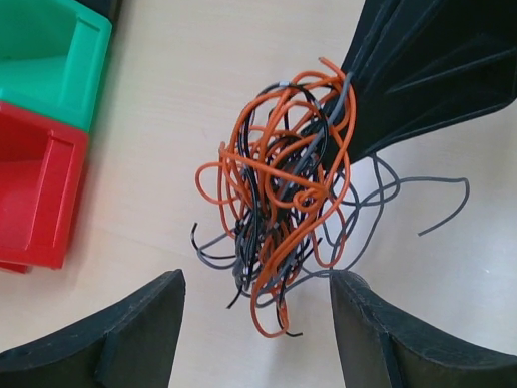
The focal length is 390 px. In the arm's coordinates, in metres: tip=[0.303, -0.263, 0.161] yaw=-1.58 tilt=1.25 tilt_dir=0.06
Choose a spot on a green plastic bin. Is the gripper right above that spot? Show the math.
Green plastic bin: pixel (26, 48)
Spot straight below the gripper: (259, 281)
Gap right in the image ≈ -0.270 m
Gap up in the image ≈ 0.282 m
Image right, in the arm's axes = (cos(yaw), sin(yaw)) = (cos(-1.58), sin(-1.58)) = (-0.009, -1.000)
Image up, in the arm's axes = (-sin(yaw), cos(yaw)) = (1.000, -0.009)
Move = gap right × image right + gap up × image up = -0.270 × (-0.009, -1.000) + 0.282 × (1.000, -0.009) = (0.284, 0.267) m
Goal = tip + move = (0.303, -0.263) + (0.284, 0.267) = (0.587, 0.004) m
Distance to move = √(0.284² + 0.267²) = 0.390 m
Lined up (within 0.02 m)? 0.390 ≥ 0.02, so no
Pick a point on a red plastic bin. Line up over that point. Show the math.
Red plastic bin: pixel (15, 159)
Spot straight below the gripper: (259, 281)
Gap right in the image ≈ -0.266 m
Gap up in the image ≈ 0.160 m
Image right, in the arm's axes = (cos(yaw), sin(yaw)) = (cos(-1.58), sin(-1.58)) = (-0.009, -1.000)
Image up, in the arm's axes = (-sin(yaw), cos(yaw)) = (1.000, -0.009)
Move = gap right × image right + gap up × image up = -0.266 × (-0.009, -1.000) + 0.160 × (1.000, -0.009) = (0.162, 0.265) m
Goal = tip + move = (0.303, -0.263) + (0.162, 0.265) = (0.465, 0.002) m
Distance to move = √(0.162² + 0.265²) = 0.311 m
Already lined up (within 0.02 m)? 0.311 ≥ 0.02, so no
